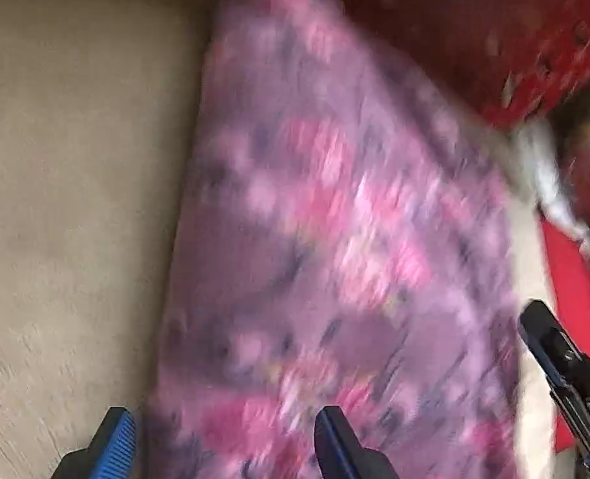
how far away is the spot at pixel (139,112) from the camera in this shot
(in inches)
approximately 5.9 in

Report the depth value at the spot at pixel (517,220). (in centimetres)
approximately 35.9 cm

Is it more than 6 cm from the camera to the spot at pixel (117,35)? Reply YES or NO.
YES

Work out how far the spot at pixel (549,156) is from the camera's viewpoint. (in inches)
approximately 24.1 in

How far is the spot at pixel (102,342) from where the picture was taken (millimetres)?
approximately 115 mm

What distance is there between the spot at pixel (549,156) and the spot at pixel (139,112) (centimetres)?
approximately 71.3 cm

